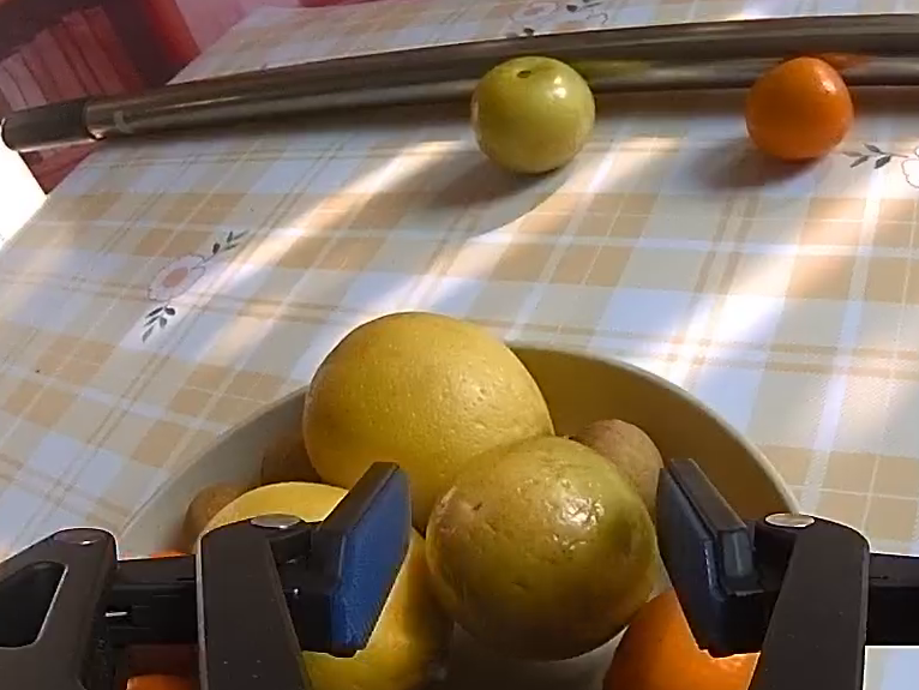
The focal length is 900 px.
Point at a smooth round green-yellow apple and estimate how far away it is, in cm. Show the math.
Position in the image: (529, 105)
Opposite edges: (472, 115), (594, 115)
Size in the image = 594 - 472 = 122 px
Real size ~ 4.6 cm
Depth = focal length * real size / size in the image = 900 * 4.6 / 122 = 33.9 cm
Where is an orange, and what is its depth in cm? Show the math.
Position in the image: (797, 105)
Opposite edges: (775, 66), (820, 156)
Size in the image = sqrt((820 - 775)**2 + (156 - 66)**2) = 101 px
Real size ~ 3.5 cm
Depth = focal length * real size / size in the image = 900 * 3.5 / 101 = 31.2 cm
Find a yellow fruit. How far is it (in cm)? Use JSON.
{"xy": [424, 393], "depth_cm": 20.4}
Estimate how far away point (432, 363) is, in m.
0.21
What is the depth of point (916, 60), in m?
0.31
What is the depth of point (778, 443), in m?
0.23
